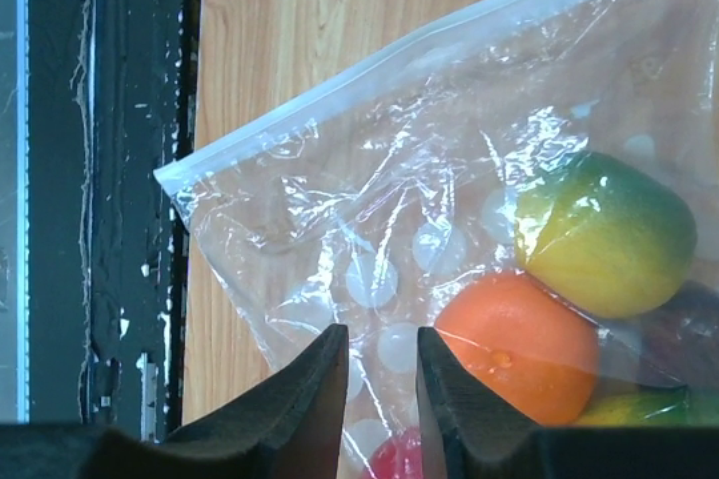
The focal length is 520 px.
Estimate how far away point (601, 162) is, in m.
0.20
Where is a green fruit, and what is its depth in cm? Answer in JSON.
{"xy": [607, 236], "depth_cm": 19.0}
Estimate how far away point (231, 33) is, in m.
0.31
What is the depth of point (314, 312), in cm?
30.7
